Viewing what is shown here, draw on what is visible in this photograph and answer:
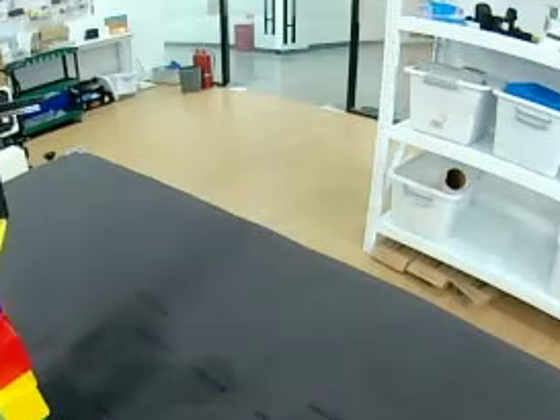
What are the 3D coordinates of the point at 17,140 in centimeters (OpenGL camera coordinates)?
(-204.0, 65.6, -296.6)

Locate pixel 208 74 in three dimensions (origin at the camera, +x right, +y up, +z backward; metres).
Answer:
(-0.694, 1.361, -4.123)

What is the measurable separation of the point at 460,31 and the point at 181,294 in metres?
1.269

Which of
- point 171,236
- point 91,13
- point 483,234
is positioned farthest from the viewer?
point 91,13

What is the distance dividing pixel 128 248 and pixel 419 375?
37.0 centimetres

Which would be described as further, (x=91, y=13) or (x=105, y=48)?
(x=105, y=48)

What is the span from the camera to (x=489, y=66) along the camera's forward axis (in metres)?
1.586

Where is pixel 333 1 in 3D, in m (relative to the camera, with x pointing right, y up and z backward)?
(0.421, 1.766, -3.301)

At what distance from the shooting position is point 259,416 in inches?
12.17

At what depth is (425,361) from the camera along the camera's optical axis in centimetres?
35.9

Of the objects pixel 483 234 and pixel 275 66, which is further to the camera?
pixel 275 66

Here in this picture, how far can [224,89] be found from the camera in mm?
4161

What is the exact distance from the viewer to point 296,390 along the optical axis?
33.3 centimetres

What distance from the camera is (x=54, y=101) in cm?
338.9

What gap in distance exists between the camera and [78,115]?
3.484 meters

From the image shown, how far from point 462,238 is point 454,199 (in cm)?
20.3

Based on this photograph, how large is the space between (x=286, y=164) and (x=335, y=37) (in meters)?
1.540

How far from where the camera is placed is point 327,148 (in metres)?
2.795

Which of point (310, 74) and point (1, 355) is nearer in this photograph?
point (1, 355)

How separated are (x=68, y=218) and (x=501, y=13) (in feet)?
5.599

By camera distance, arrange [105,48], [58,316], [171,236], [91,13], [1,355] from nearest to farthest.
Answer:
[1,355] → [58,316] → [171,236] → [91,13] → [105,48]

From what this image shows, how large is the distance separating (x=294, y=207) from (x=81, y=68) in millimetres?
2915

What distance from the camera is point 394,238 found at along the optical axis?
1671mm
